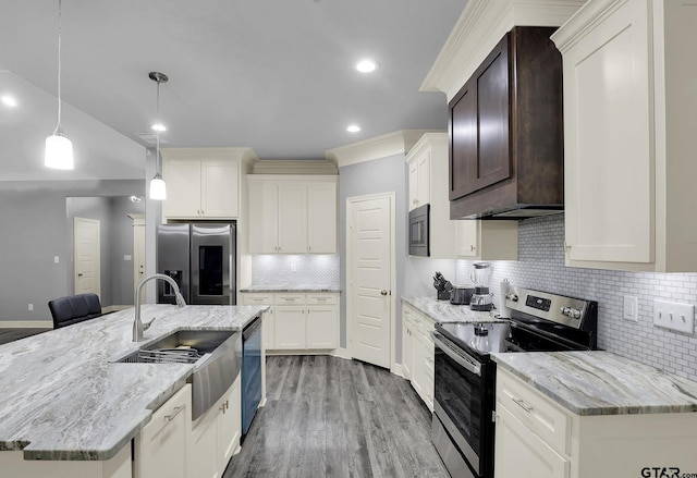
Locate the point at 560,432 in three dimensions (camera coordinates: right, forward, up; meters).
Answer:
(0.75, 1.26, -0.69)

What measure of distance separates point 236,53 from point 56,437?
2139mm

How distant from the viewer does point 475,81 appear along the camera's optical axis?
206cm

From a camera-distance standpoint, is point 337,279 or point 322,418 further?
point 337,279

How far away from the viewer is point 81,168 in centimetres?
568

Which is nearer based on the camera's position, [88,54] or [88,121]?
[88,54]

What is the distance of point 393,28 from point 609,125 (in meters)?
1.24

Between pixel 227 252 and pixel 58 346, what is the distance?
235 centimetres

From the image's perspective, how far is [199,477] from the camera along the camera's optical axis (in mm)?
1741

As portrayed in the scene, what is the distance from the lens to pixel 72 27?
197 cm

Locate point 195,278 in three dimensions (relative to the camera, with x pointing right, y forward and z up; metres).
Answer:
(-1.78, 4.14, -0.46)

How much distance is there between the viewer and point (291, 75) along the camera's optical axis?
2541mm

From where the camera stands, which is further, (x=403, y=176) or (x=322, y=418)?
(x=403, y=176)

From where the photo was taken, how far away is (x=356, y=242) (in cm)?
436

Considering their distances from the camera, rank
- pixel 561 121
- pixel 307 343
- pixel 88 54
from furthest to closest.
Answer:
pixel 307 343 → pixel 88 54 → pixel 561 121

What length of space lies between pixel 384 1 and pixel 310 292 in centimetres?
344

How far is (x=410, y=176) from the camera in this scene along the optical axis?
380cm

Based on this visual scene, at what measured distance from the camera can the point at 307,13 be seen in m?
1.86

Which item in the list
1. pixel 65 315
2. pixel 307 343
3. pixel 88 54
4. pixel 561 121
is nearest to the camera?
pixel 561 121

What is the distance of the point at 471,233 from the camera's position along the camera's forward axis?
9.00 feet

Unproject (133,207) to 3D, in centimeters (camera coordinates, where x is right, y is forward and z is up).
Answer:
(-449, 742, 66)

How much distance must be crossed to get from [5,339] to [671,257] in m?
7.75

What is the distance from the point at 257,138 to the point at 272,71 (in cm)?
163
